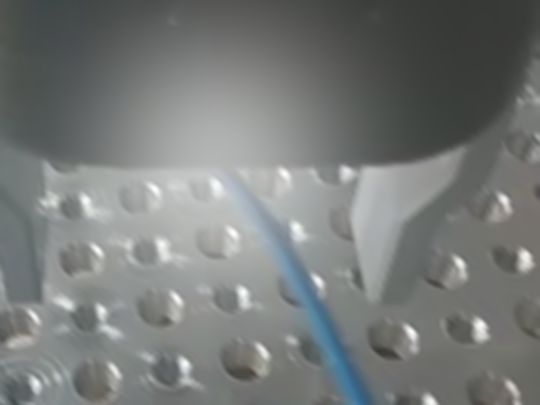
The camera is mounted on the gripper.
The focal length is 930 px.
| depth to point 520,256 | 19.6 centimeters |
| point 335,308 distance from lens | 18.5 centimeters |
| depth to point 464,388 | 17.6 centimeters |
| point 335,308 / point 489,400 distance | 3.2 centimeters |
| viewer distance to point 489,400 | 17.8 centimeters |
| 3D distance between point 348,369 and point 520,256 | 4.6 centimeters |
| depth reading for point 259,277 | 18.8 centimeters |
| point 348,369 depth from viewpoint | 17.3 centimeters |
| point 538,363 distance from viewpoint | 18.1 centimeters |
